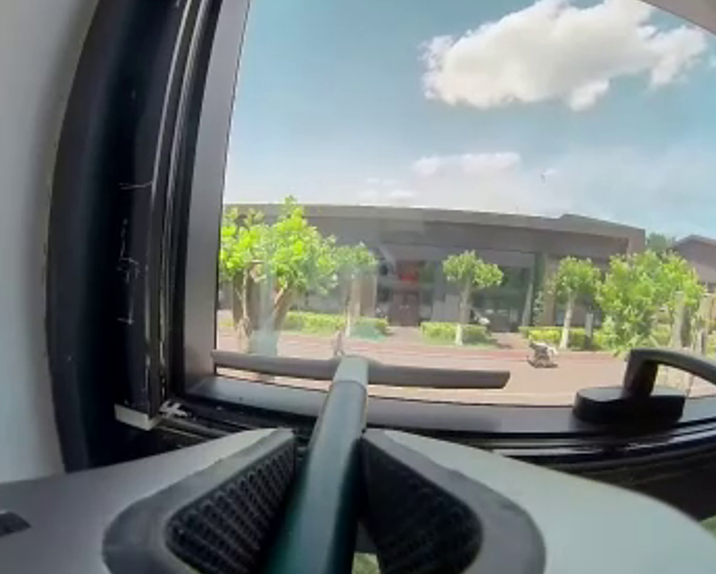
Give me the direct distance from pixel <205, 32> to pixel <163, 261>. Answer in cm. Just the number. 20.1
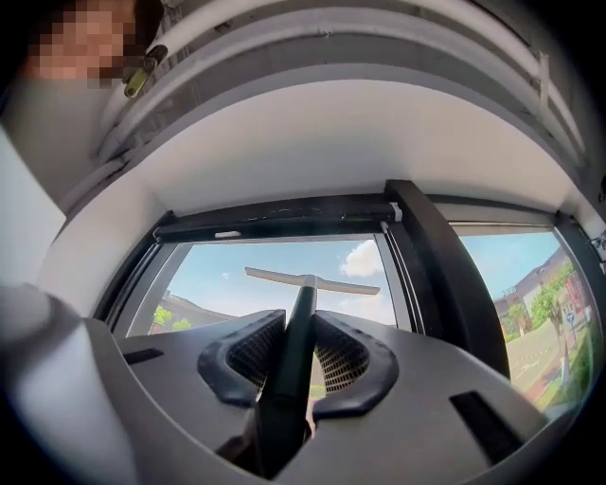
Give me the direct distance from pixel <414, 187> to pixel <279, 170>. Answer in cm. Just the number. 37.3
